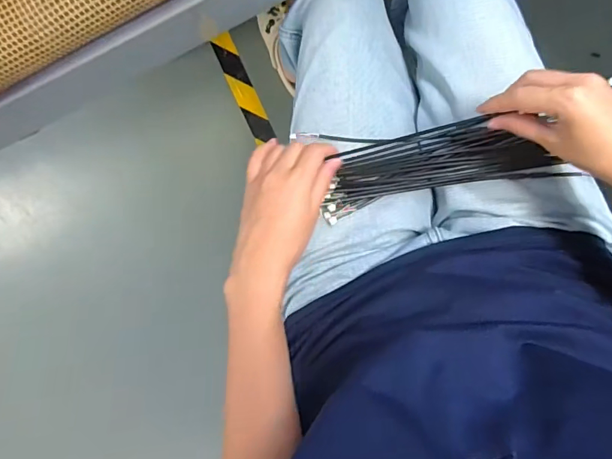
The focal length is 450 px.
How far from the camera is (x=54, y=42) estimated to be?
0.391 metres

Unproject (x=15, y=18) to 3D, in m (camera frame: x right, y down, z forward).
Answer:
(-0.234, -0.175, 0.377)

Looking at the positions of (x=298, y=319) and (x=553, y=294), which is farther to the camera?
(x=298, y=319)

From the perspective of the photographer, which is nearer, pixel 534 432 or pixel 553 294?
pixel 534 432

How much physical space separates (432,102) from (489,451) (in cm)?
31.7

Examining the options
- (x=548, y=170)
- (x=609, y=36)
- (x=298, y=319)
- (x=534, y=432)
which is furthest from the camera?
(x=609, y=36)

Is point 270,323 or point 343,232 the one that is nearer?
point 270,323

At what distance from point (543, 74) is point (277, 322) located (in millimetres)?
275

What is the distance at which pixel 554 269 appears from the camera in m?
0.362

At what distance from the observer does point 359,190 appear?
432 millimetres

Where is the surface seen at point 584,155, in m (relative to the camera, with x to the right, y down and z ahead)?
(0.193, -0.051, 0.291)

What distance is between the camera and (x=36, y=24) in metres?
0.381

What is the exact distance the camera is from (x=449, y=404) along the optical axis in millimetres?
292

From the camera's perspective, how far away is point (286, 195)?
0.358 metres

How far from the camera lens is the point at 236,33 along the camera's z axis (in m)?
0.900

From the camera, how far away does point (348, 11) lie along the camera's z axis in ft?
1.492

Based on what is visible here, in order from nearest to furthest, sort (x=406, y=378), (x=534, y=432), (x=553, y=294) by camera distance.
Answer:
(x=534, y=432) → (x=406, y=378) → (x=553, y=294)

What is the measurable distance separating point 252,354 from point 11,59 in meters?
0.313

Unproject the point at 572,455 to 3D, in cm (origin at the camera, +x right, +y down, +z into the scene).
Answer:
(14.2, 11.7, 24.6)

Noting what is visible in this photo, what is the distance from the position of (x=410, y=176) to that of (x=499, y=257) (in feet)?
0.368

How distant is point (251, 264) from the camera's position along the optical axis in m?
0.364

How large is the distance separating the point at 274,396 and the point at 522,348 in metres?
0.185

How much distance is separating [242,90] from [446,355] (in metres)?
0.749
